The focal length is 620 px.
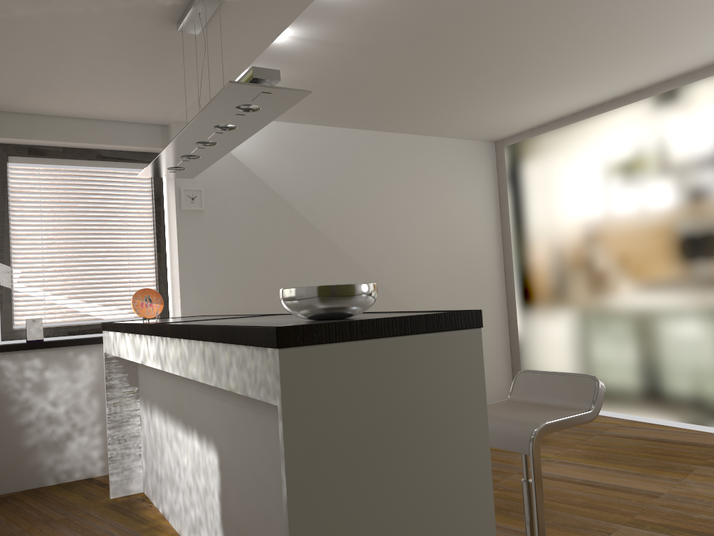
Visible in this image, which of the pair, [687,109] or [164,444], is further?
[687,109]

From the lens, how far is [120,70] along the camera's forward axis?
12.4 feet

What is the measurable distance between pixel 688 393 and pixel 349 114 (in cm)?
353

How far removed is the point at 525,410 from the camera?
2.27 meters

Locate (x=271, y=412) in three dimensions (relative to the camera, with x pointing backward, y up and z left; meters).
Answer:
(-2.11, -0.49, 0.29)

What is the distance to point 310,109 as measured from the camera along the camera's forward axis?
5.07m

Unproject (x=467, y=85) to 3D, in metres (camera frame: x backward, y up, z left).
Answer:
(-4.73, 1.39, -0.84)

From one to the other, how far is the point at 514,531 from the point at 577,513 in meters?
0.42

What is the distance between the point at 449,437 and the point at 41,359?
3.67 m

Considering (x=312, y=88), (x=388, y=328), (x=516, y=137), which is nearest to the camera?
(x=388, y=328)

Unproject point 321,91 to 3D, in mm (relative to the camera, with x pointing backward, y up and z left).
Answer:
(-4643, 1327, 270)

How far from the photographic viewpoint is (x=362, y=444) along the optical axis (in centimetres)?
161

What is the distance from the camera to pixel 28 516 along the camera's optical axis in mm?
3725

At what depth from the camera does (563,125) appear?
5825 millimetres

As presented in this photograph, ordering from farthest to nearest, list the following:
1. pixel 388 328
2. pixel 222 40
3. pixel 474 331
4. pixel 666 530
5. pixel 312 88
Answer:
1. pixel 312 88
2. pixel 222 40
3. pixel 666 530
4. pixel 474 331
5. pixel 388 328

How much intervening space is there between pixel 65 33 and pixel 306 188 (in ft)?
8.26

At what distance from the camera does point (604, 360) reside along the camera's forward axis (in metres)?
5.48

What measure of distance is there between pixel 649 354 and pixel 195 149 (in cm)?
401

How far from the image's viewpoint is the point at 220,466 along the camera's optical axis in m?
2.62

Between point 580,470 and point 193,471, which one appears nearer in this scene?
point 193,471

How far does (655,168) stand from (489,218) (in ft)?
6.01

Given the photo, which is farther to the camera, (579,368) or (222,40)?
(579,368)

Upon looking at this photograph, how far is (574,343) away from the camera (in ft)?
18.9
